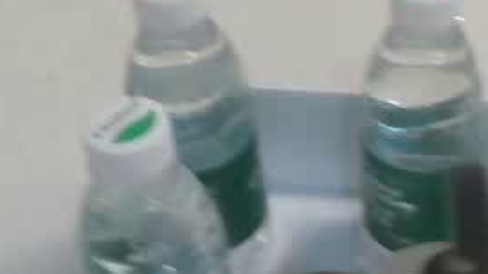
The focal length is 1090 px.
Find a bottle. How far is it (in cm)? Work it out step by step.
Location: (152, 238)
Opposite edges: (80, 255), (223, 241)
Apparent span = sqrt((223 - 80)**2 + (255 - 241)**2) = 144 px
Physical span ~ 5.6 cm
Distance from the camera = focal length * physical span / apparent span = 1090 * 5.6 / 144 = 42.4 cm
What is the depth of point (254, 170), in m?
0.54
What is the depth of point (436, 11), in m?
0.47
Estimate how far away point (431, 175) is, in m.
0.52
